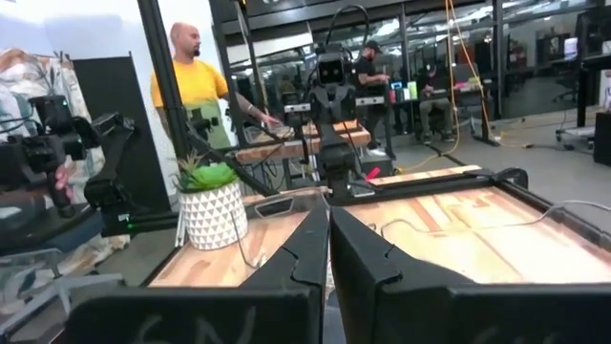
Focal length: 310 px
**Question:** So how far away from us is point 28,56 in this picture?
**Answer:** 243.1 cm.

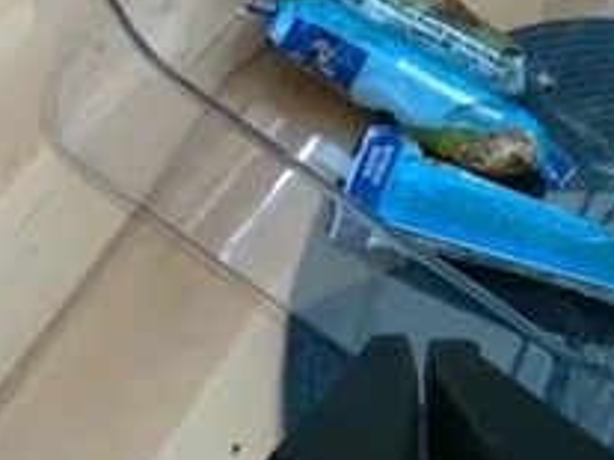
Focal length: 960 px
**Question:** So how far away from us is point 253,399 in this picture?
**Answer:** 30.0 cm.

